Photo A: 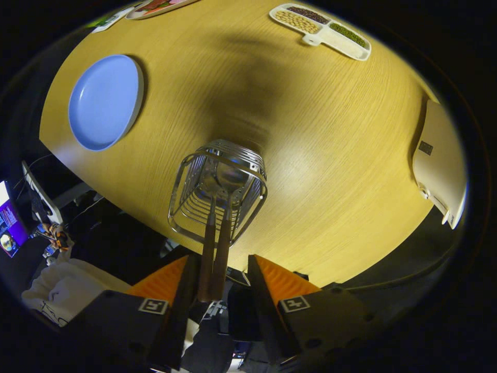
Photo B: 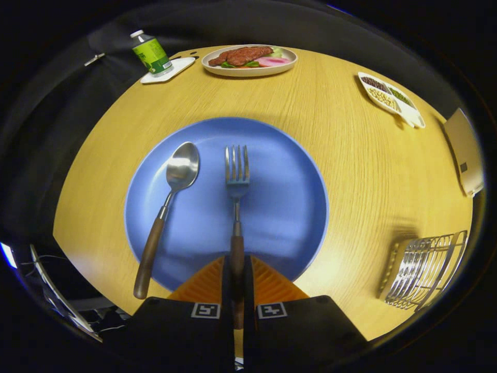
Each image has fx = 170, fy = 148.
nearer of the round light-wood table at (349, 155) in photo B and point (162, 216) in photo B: Point (162, 216) in photo B
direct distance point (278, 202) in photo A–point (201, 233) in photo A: 159 mm
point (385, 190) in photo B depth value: 161 mm
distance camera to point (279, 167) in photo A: 224 mm
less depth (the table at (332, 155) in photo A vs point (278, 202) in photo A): The table at (332, 155) in photo A
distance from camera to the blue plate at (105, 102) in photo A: 178 mm
